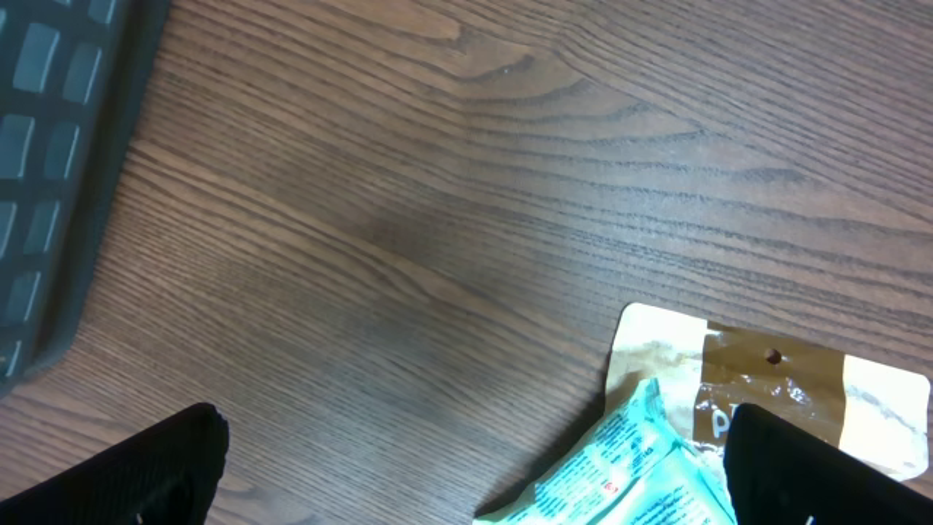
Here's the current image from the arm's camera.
**Question:** Reading the scene right to left like a line of text, which comes first, the beige packet at pixel [850, 398] or the teal packet at pixel [630, 479]?
**Answer:** the beige packet

**Question:** If the teal packet at pixel [630, 479] were packed so it is in the same image column as the beige packet at pixel [850, 398], would that mean pushing it right?
**Answer:** yes

**Question:** Rotate this image 180 degrees: would the teal packet at pixel [630, 479] then appear higher than the beige packet at pixel [850, 398]?
**Answer:** yes

